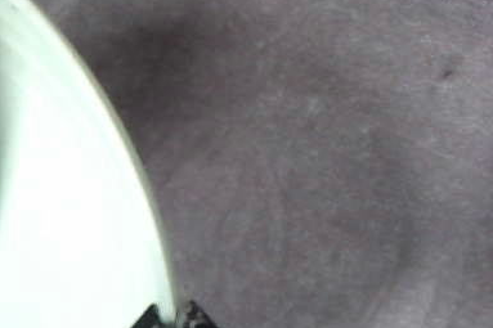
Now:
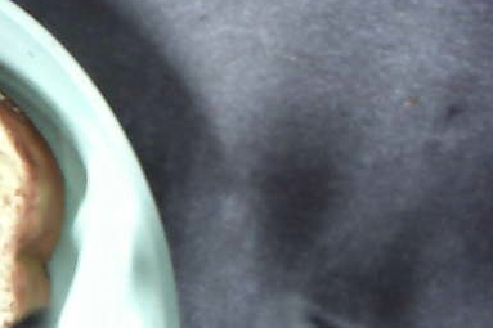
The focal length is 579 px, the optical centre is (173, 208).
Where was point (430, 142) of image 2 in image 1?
[433, 86]
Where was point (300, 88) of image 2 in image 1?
[368, 46]
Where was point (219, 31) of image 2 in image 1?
[329, 7]
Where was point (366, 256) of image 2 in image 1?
[385, 142]
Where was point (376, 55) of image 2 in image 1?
[414, 37]
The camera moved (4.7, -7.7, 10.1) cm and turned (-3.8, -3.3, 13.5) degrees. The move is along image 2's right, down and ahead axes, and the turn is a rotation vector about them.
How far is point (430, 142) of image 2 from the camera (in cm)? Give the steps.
In image 1: (433, 86)
Lens distortion: small
With the camera's turn undone = (433, 86) rotated by (3.8, 3.3, -13.5) degrees = (437, -23)
Disparity in y = -23 - 142 = -165 px
Pixels from centre = -23 - 208 = -231 px
Depth = (focal length * move down - pixels from centre * move ahead) / disparity = (579 * (-7.7) - (-231) * 10.1) / (-165) = (-4458.3 - (-2333.1)) / (-165) = -2125.2 / (-165) = 12.9 cm
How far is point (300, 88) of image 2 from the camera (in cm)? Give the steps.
In image 1: (368, 46)
Lens distortion: small
With the camera's turn undone = (368, 46) rotated by (3.8, 3.3, -13.5) degrees = (361, -47)
Disparity in y = -47 - 88 = -135 px
Pixels from centre = -47 - 208 = -255 px
Depth = (focal length * move down - pixels from centre * move ahead) / disparity = (579 * (-7.7) - (-255) * 10.1) / (-135) = (-4458.3 - (-2575.5)) / (-135) = -1882.8 / (-135) = 13.9 cm
